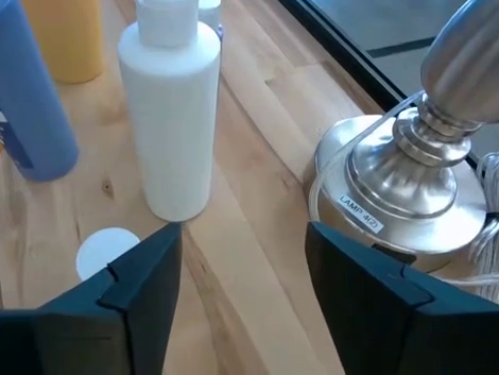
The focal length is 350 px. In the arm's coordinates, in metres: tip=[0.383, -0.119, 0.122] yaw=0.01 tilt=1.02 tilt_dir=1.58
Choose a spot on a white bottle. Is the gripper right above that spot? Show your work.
White bottle: pixel (170, 109)
Spot straight below the gripper: (233, 343)
Gap right in the image ≈ -0.034 m
Gap up in the image ≈ 0.077 m
Image right, in the arm's axes = (cos(yaw), sin(yaw)) = (cos(0.01), sin(0.01)) = (1.000, 0.010)
Image up, in the arm's axes = (-sin(yaw), cos(yaw)) = (-0.010, 1.000)
Move = gap right * image right + gap up * image up = -0.034 * (1.000, 0.010) + 0.077 * (-0.010, 1.000) = (-0.035, 0.077) m
New position = tip + move = (0.383, -0.119) + (-0.035, 0.077) = (0.348, -0.042) m
Distance to move = sqrt((-0.035)^2 + 0.077^2) = 0.085 m
Lined up (within 0.02 m)? 0.085 >= 0.02, so no
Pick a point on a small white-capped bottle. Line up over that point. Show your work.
Small white-capped bottle: pixel (210, 12)
Spot straight below the gripper: (233, 343)
Gap right in the image ≈ -0.018 m
Gap up in the image ≈ 0.205 m
Image right, in the arm's axes = (cos(yaw), sin(yaw)) = (cos(0.01), sin(0.01)) = (1.000, 0.010)
Image up, in the arm's axes = (-sin(yaw), cos(yaw)) = (-0.010, 1.000)
Move = gap right * image right + gap up * image up = -0.018 * (1.000, 0.010) + 0.205 * (-0.010, 1.000) = (-0.020, 0.205) m
New position = tip + move = (0.383, -0.119) + (-0.020, 0.205) = (0.363, 0.086) m
Distance to move = sqrt((-0.020)^2 + 0.205^2) = 0.206 m
Lined up before moving (within 0.02 m)? 0.206 >= 0.02, so no
